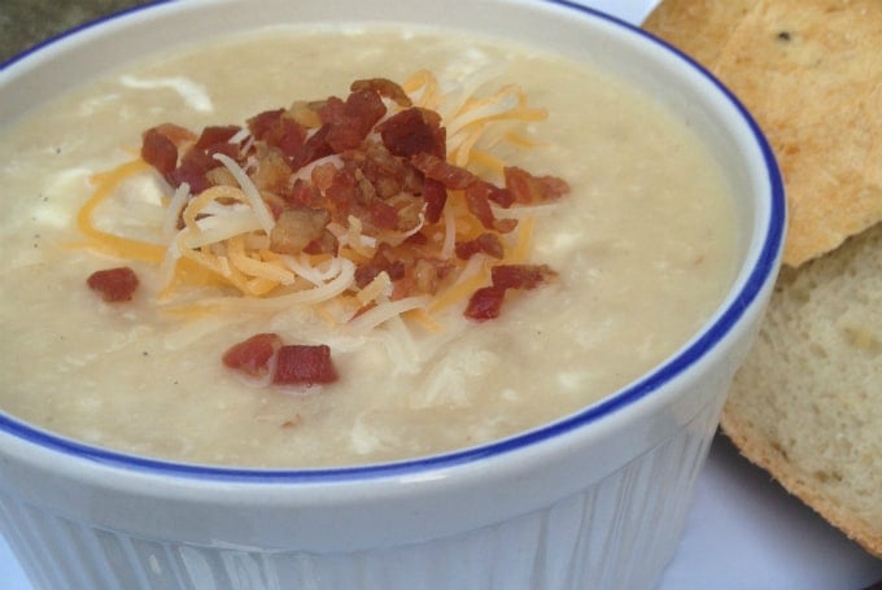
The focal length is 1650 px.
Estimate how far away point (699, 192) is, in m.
0.220
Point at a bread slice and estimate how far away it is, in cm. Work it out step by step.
Position in the image: (820, 389)
Endpoints: (820, 514), (822, 257)
Size in pixels = √((822 - 820)² + (514 - 257)²) = 257 px
True size ≈ 3.7 cm
Distance from the camera = focal length × true size / size in pixels = 1650 × 3.7 / 257 = 23.8 cm
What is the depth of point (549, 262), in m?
0.209
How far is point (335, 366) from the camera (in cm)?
19.4
